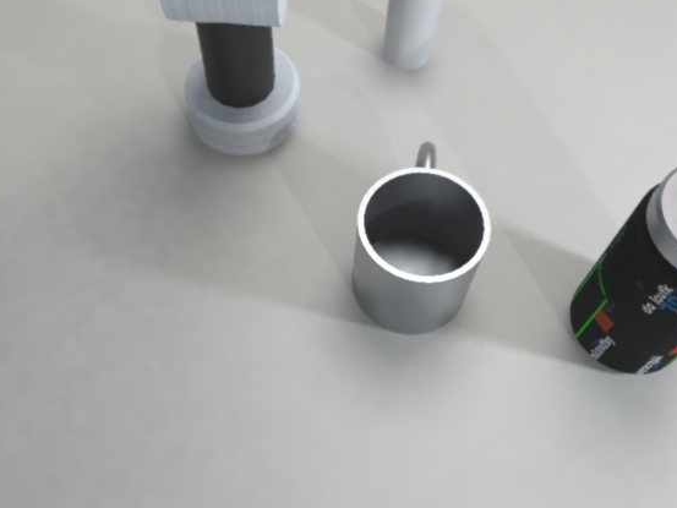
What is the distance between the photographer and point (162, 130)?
0.543m

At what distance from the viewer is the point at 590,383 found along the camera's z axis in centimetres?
46.8

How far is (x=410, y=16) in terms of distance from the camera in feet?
1.725

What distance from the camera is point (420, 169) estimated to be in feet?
1.450

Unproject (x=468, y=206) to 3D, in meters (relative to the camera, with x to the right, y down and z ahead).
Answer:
(0.074, -0.027, 0.446)

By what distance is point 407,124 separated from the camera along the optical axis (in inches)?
21.67

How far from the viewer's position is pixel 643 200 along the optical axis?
0.390 metres

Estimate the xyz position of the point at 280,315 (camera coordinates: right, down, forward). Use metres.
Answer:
(-0.036, 0.038, 0.481)

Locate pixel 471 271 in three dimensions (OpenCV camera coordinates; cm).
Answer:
(7.2, 0.9, 42.3)

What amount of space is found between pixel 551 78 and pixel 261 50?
0.740ft

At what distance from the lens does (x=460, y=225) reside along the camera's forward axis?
467 mm

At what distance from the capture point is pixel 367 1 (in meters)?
0.604

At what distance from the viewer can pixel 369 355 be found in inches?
18.54

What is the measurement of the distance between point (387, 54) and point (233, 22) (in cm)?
16.6
